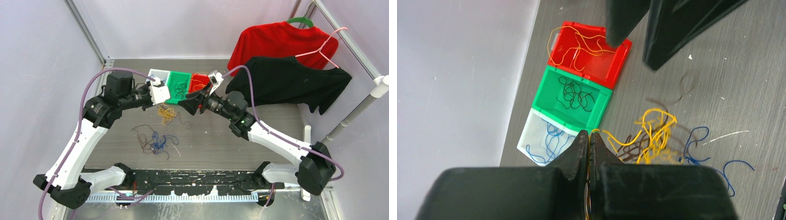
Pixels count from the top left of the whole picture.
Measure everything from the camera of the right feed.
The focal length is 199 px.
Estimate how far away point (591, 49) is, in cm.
53.5
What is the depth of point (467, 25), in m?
0.533
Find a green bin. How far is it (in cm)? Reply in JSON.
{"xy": [604, 101], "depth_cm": 47.3}
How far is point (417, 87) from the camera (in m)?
0.475
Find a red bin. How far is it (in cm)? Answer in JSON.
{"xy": [623, 57], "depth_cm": 46.2}
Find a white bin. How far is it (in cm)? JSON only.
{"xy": [527, 137], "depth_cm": 54.7}
